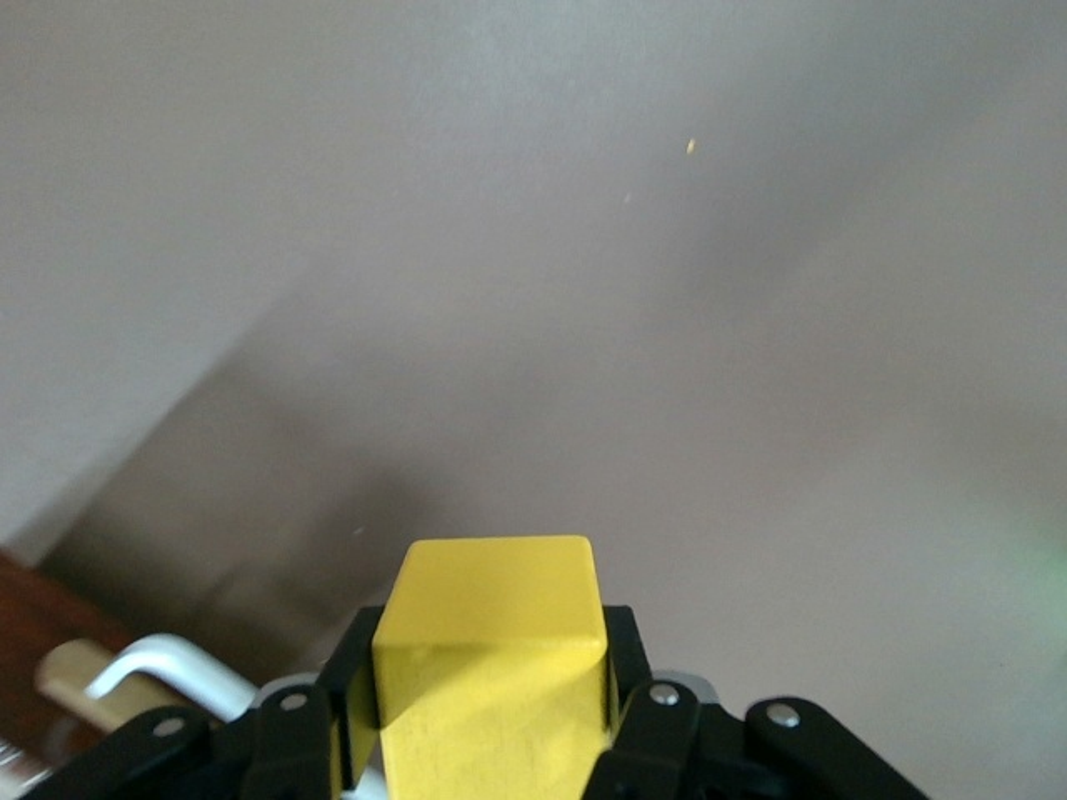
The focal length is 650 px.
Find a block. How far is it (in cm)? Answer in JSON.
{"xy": [487, 659], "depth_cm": 13.3}
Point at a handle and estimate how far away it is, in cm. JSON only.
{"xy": [169, 665], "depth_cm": 26.8}
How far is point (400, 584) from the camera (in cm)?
15.7
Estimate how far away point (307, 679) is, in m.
0.123
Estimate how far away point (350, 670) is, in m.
0.127
